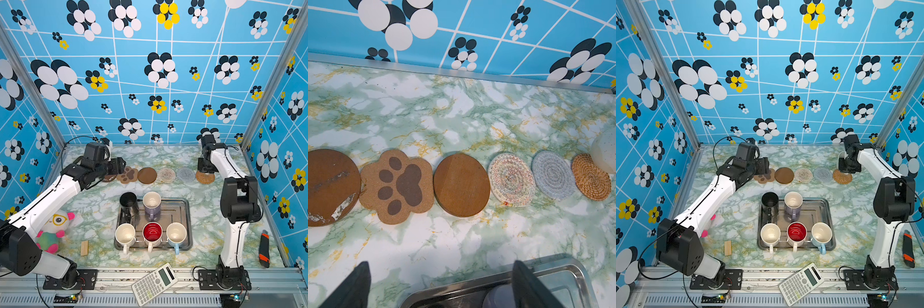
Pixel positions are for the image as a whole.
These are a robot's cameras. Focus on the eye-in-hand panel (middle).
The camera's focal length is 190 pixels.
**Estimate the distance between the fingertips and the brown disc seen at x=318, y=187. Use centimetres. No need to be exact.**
27 cm

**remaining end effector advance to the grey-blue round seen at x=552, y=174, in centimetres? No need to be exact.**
30 cm

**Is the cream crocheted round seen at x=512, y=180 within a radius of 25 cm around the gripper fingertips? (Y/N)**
N

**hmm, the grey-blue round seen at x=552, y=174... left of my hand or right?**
Right

